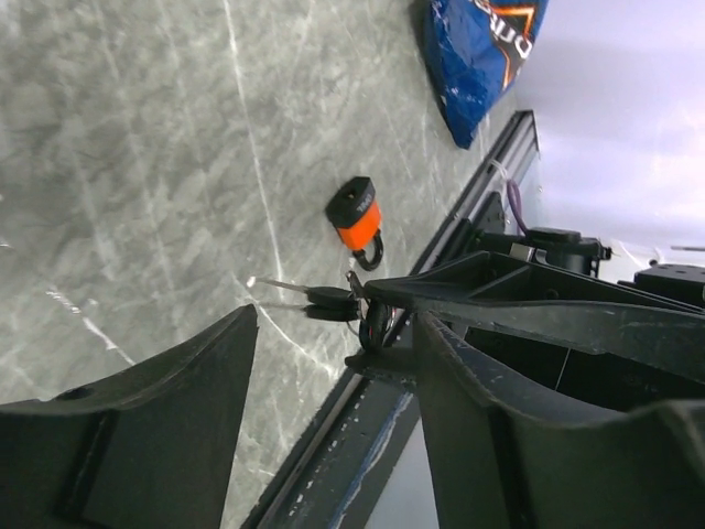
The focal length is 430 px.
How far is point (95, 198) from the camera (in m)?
0.21
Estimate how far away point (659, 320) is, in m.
0.14
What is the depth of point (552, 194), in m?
0.77
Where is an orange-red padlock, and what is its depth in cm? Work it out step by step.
Position in the image: (354, 214)
Edges: (340, 238), (380, 212)
Apparent size = sqrt((380 - 340)^2 + (238 - 212)^2) = 48 px
Physical size ≈ 4.0 cm
Depth = focal length * physical size / apparent size = 430 * 4.0 / 48 = 35.8 cm
